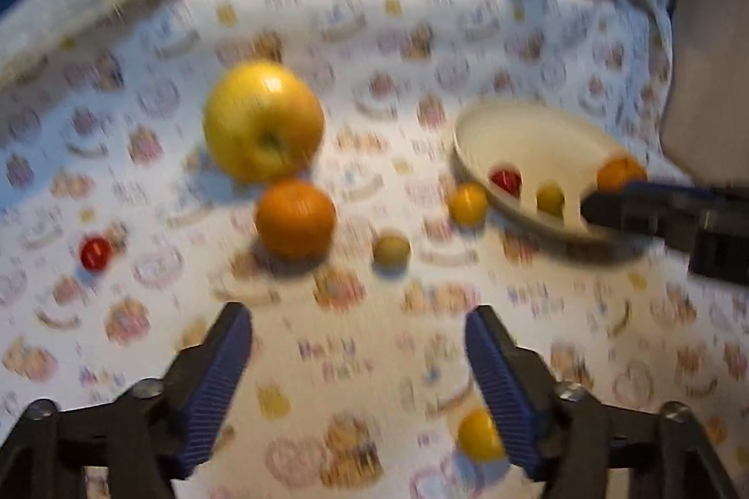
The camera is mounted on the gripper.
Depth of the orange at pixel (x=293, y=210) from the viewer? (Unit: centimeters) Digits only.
23.2
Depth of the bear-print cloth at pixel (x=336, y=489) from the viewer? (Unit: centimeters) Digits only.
15.0
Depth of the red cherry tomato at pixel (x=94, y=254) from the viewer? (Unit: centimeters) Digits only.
22.2
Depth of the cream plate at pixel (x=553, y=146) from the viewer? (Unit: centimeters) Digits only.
35.8
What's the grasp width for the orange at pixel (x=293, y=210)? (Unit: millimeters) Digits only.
48
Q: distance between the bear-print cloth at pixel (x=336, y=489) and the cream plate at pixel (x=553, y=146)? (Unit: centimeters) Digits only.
34.8
